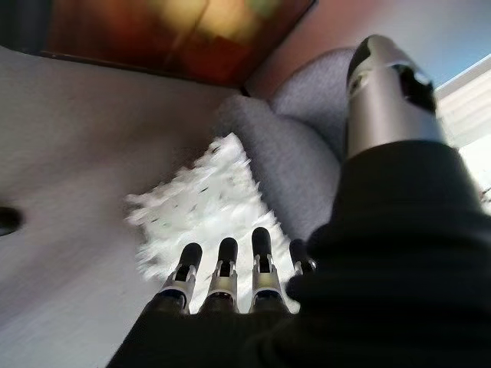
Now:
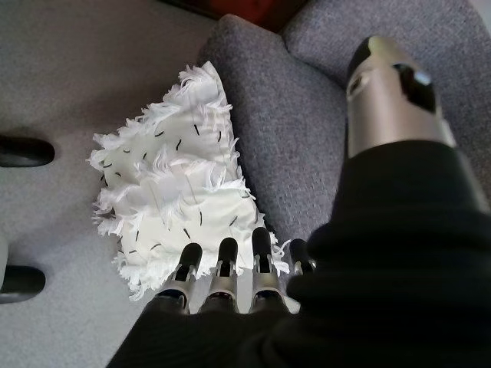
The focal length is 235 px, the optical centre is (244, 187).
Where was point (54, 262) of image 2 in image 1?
[120, 310]
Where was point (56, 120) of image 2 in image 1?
[98, 188]
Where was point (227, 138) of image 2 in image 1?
[252, 184]
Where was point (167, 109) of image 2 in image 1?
[208, 171]
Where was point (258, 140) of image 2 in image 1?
[273, 182]
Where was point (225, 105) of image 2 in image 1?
[246, 160]
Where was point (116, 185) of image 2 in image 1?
[167, 234]
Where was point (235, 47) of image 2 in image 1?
[243, 118]
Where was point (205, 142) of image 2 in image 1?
[239, 190]
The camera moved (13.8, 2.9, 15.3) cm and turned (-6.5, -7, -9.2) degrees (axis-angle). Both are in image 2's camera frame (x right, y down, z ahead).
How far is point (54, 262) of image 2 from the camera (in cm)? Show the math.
Match in image 1: (120, 310)
Lens distortion: small
Corrected for the turn = (120, 310) rotated by (6.5, 7, 9.2) degrees = (145, 255)
Disparity in x = 145 − 54 = 91 px
Pixels from centre = 145 − 244 = -99 px
Depth = (focal length × move right − pixels from centre × move ahead) / disparity = (235 × 13.8 − (-99) × 15.3) / 91 = (3243 − (-1514.7)) / 91 = 4757.7 / 91 = 52.3 cm
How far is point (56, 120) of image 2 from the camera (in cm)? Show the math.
Match in image 1: (98, 188)
Lens distortion: small
Corrected for the turn = (98, 188) rotated by (6.5, 7, 9.2) degrees = (137, 142)
Disparity in x = 137 − 56 = 81 px
Pixels from centre = 137 − 244 = -107 px
Depth = (focal length × move right − pixels from centre × move ahead) / disparity = (235 × 13.8 − (-107) × 15.3) / 81 = (3243 − (-1637.1)) / 81 = 4880.1 / 81 = 60.2 cm
